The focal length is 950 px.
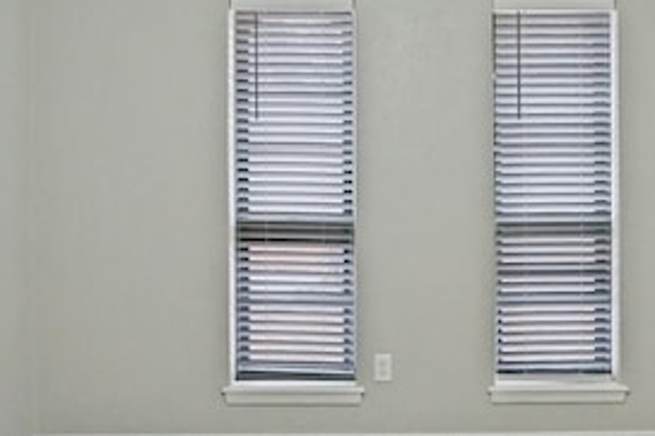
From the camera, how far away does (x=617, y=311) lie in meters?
4.70

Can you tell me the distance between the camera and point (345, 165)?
4755 millimetres

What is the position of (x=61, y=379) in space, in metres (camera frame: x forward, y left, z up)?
(4.86, 1.32, -0.80)

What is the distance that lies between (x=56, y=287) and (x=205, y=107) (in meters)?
1.17

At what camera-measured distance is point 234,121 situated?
15.6ft

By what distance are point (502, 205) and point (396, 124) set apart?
67cm

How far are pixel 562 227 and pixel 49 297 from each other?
2.58m

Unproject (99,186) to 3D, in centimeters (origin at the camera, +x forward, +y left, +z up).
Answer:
(482, 113, 16)

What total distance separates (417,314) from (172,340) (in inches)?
48.4

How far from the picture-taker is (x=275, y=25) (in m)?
4.75

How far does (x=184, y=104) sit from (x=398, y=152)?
1.09 meters

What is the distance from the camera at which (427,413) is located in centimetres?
477

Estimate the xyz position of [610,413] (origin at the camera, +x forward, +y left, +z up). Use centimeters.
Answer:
(473, -142, -98)

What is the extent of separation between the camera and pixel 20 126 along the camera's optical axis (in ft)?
15.4

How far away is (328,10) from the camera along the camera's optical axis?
4709 millimetres

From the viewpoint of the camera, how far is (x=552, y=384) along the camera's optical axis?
4723 millimetres

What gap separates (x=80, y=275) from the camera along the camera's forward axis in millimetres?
4839

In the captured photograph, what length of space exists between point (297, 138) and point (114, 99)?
931 millimetres
